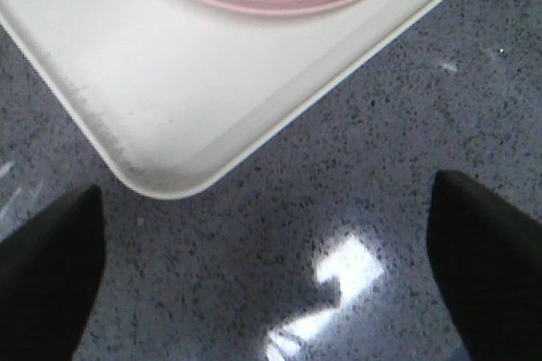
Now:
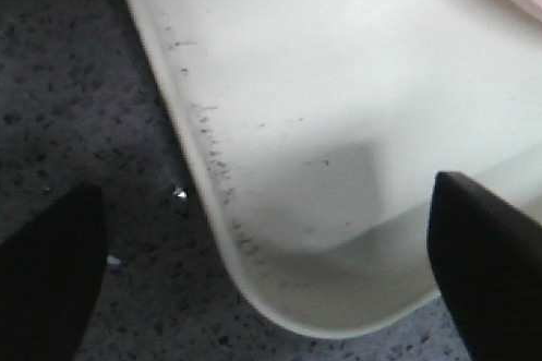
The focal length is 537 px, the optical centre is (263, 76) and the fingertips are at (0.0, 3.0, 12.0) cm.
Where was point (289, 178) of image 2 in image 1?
[152, 133]
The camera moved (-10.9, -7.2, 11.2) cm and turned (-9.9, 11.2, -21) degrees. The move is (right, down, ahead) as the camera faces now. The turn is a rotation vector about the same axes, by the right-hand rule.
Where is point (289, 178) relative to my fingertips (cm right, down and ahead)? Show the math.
Match in image 1: (152, 133)
Lens distortion: small
Without the rotation = (152, 133) rotated by (9.9, -11.2, 21) degrees = (41, -24)
Shift in x = 41 - 289 = -248 px
Pixels from centre = 41 - 263 = -222 px
Depth = (focal length * move right - pixels from centre * move ahead) / shift = (537 * (-10.9) - (-222) * 11.2) / (-248) = (-5853.3 - (-2486.4)) / (-248) = -3366.9 / (-248) = 13.6 cm
Right of the camera = (x - centre x) * depth / focal length = (289 - 263) * 13.6 / 537 = 0.7 cm
Down from the camera = (y - centre y) * depth / focal length = (178 - 76) * 13.6 / 537 = 2.6 cm
Offset = (right, down, depth) - fingertips = (0.7, 2.6, 13.6) - (0.0, 3.0, 12.0) = (0.7, -0.4, 1.6) cm
Would the fingertips close on that exact spot? no
